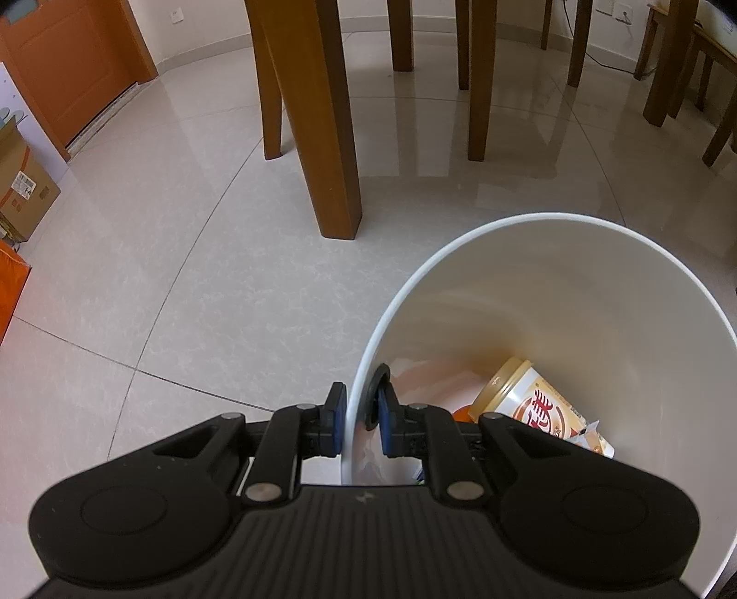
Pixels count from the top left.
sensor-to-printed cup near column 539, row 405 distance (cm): 24
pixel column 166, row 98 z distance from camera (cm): 95
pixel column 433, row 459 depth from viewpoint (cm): 7
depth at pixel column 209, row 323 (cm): 45
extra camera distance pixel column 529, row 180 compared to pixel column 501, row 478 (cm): 46
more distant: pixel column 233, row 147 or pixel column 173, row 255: pixel column 233, row 147
